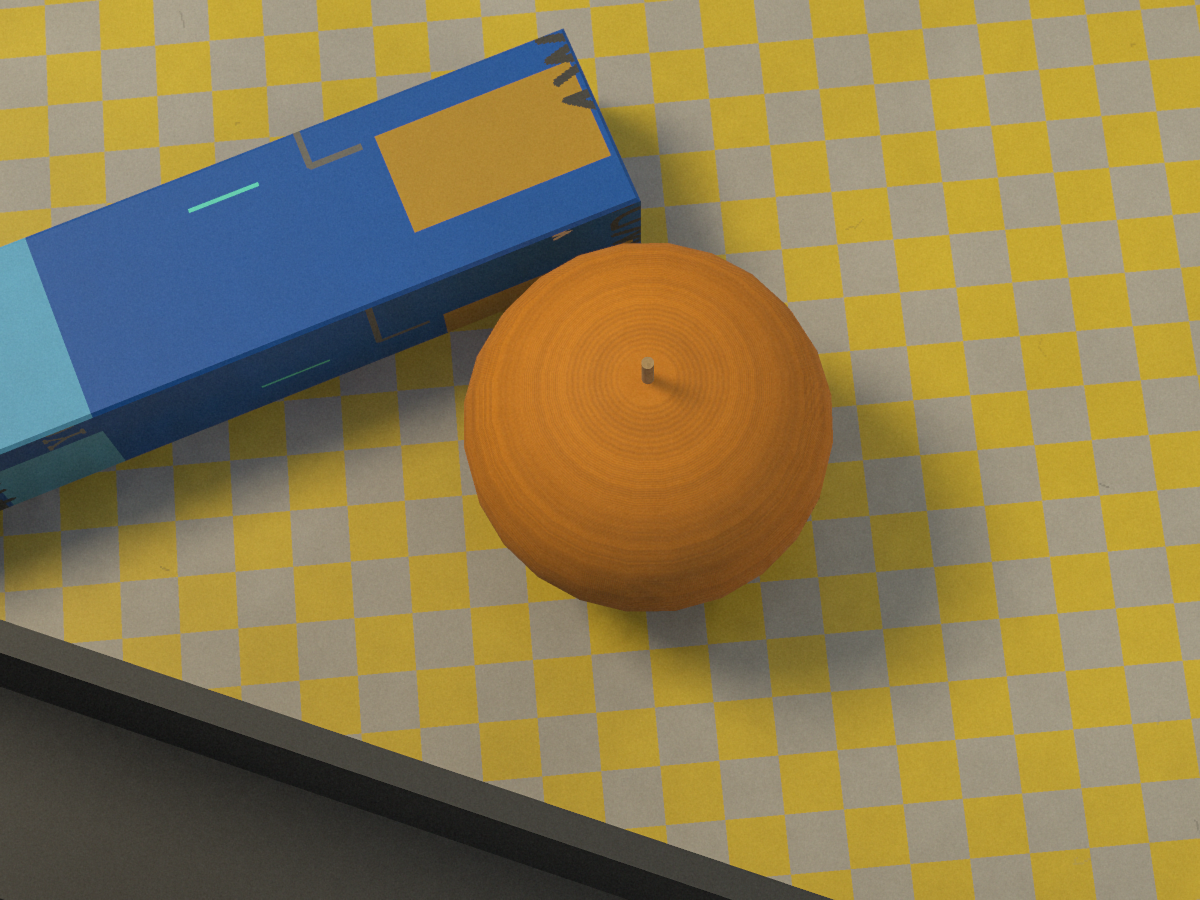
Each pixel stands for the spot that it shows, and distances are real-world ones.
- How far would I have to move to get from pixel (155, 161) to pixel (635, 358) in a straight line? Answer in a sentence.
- The actual distance between pixel (155, 161) and pixel (635, 358) is close to 15.1 centimetres.
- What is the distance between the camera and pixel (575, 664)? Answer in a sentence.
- The distance from the camera to pixel (575, 664) comes out to 56.1 centimetres.
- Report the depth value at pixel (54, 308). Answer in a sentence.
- Pixel (54, 308) has a depth from the camera of 54.6 centimetres.
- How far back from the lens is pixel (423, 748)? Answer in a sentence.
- The camera sees pixel (423, 748) at a depth of 55.6 centimetres.
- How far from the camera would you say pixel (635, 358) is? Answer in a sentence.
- The z-distance from the camera to pixel (635, 358) is 50.4 centimetres.
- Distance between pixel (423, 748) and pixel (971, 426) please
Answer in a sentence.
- The distance of pixel (423, 748) from pixel (971, 426) is about 14.2 centimetres.
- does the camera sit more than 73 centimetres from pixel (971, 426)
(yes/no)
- No.
